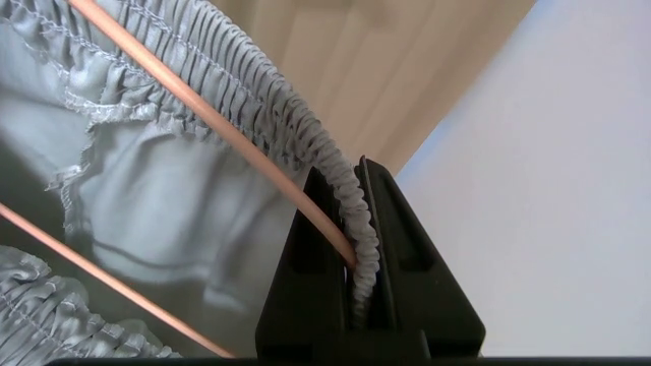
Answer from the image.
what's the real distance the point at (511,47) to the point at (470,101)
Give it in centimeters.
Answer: 15.5 cm.
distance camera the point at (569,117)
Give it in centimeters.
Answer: 68.6 cm.
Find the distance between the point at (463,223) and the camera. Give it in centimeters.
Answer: 92.7 cm.
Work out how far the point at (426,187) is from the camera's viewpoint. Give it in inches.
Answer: 40.7 in.
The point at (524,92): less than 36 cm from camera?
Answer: No.
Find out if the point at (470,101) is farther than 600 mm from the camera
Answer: Yes.
